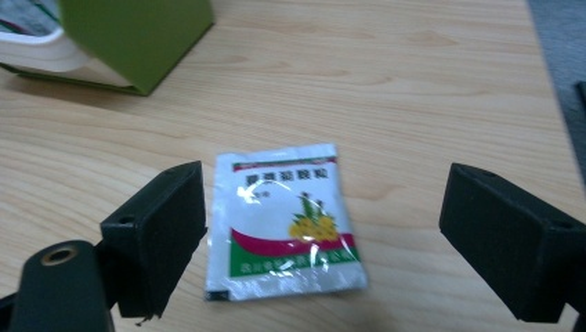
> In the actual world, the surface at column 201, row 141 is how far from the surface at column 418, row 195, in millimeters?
134 millimeters
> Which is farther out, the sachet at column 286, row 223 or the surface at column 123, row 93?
the surface at column 123, row 93
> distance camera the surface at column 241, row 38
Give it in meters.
0.274 meters
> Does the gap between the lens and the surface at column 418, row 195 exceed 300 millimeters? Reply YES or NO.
NO
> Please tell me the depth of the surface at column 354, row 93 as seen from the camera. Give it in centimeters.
21.5 centimeters
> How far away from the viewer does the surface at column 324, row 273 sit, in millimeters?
131 millimeters
